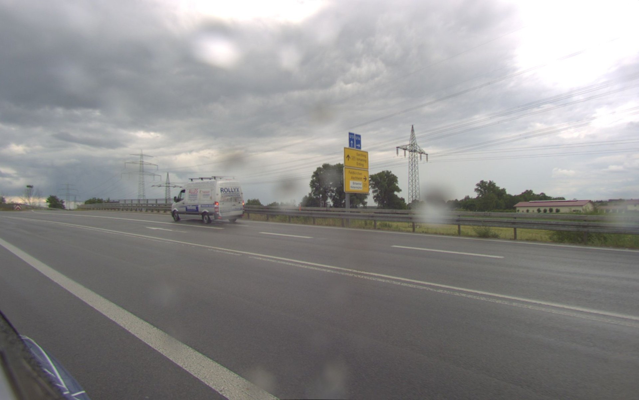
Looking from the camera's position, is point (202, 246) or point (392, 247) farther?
point (202, 246)

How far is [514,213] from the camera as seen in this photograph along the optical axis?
39.8 feet

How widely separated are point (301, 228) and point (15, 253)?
34.6 feet

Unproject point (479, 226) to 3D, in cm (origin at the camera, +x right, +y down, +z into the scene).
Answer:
(634, 103, 1279)

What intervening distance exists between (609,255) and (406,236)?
5906 mm

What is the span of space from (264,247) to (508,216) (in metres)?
8.99

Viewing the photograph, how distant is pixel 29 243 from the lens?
502 inches

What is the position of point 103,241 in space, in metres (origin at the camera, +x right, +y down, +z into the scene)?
(-8.14, 1.60, 12.82)

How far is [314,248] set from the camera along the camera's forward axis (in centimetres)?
989

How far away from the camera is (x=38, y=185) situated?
2747mm

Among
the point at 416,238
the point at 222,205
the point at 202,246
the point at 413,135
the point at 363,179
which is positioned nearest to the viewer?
the point at 202,246

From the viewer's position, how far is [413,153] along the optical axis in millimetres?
77560

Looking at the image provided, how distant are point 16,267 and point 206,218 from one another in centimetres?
1124

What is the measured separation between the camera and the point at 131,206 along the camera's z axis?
1529 inches

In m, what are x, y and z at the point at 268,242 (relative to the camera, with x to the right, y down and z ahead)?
(-1.59, 1.46, 11.42)

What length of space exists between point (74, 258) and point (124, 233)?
784cm

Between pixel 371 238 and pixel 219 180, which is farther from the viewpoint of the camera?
pixel 219 180

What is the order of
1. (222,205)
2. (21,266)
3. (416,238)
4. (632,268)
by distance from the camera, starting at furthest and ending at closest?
(222,205) → (416,238) → (21,266) → (632,268)

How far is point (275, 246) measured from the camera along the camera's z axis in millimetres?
10473

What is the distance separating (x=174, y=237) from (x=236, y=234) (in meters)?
2.46

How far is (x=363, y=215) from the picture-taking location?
1622cm

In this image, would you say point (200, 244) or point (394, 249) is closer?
point (394, 249)

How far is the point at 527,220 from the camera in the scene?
1162 cm
